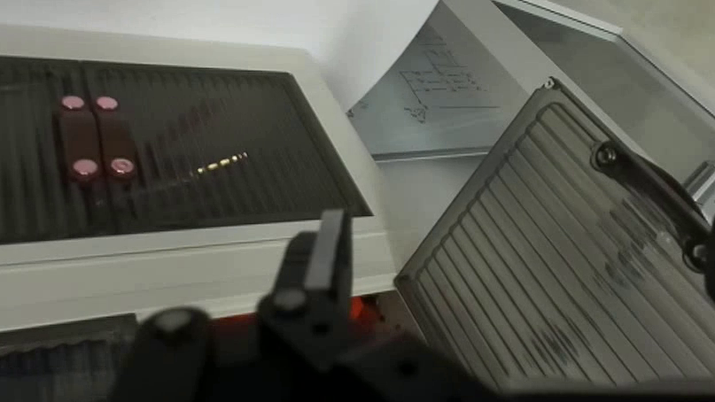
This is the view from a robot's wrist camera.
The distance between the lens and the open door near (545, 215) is 15.6 inches.
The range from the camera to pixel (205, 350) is 4.1 inches.
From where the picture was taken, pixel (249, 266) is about 17.9 inches away.
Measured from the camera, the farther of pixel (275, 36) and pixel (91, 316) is pixel (275, 36).
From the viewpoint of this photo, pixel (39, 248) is 16.1 inches away.
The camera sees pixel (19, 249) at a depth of 15.9 inches.
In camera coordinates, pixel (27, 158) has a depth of 18.2 inches.
